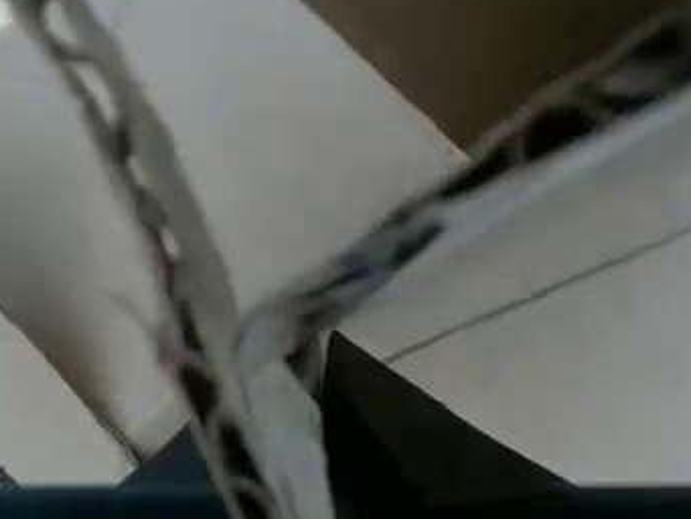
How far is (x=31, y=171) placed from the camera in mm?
311

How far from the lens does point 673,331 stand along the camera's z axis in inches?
12.94

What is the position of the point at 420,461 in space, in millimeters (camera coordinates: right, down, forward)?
(7, 19, 65)

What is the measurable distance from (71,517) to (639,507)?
0.030 m

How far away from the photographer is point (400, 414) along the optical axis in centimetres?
7.5

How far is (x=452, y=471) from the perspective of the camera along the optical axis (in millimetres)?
63

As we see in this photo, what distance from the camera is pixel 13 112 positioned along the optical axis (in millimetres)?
311

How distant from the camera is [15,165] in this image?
1.014ft

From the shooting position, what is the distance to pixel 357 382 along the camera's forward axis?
8.4 centimetres

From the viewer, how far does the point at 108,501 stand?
0.109 ft

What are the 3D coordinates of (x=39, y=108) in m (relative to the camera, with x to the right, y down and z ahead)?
(-0.156, -0.077, 0.313)

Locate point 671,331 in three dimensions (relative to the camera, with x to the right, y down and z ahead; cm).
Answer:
(14.8, 3.3, 32.9)

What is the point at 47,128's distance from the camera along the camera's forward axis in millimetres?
314
